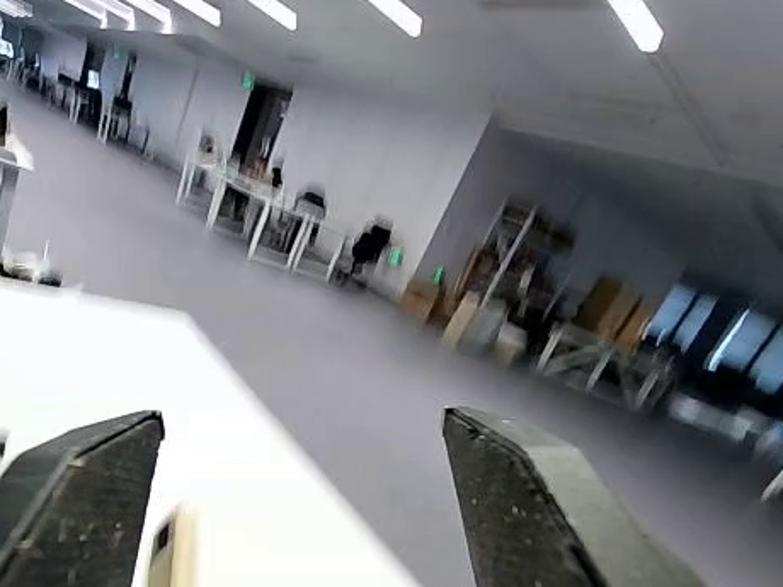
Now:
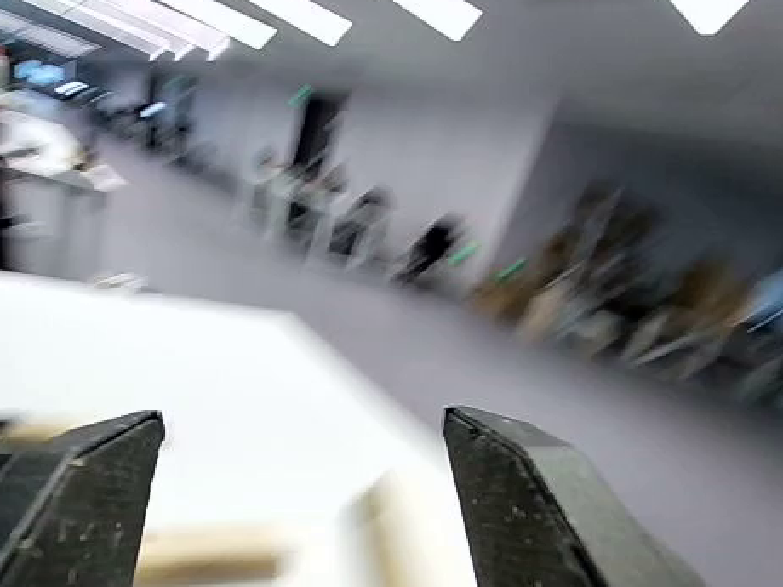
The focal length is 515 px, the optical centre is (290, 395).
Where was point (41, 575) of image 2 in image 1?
on the gripper
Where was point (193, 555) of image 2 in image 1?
hidden
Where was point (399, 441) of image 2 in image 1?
[286, 450]
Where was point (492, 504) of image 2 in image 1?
on the gripper
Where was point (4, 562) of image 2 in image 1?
on the gripper
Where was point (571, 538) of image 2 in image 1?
on the gripper
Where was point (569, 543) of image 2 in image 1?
on the gripper
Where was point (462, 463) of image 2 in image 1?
on the gripper
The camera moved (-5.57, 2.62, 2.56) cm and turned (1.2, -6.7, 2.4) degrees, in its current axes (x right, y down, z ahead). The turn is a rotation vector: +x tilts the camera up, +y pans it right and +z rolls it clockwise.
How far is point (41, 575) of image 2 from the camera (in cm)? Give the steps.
Match in image 1: it moves with the camera, so can't triangulate
Depth ≈ 6.0 cm
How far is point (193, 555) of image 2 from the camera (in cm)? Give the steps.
Match in image 1: hidden, so can't triangulate
Depth ≈ 32.6 cm
